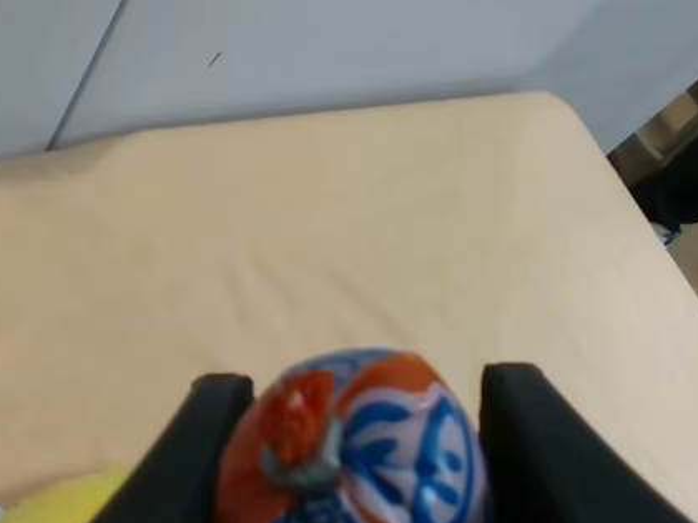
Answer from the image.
farther one between pixel (512,429) and pixel (266,108): Pixel (266,108).
camera range to pixel (341,90): 670 mm.
closest to lens, pixel (85,43) or pixel (481,117): Pixel (85,43).
pixel (481,117) / pixel (512,429) distance: 634 mm.
camera range to pixel (235,316): 522 mm.
real distance pixel (341,90) to pixel (85,43): 221 mm.
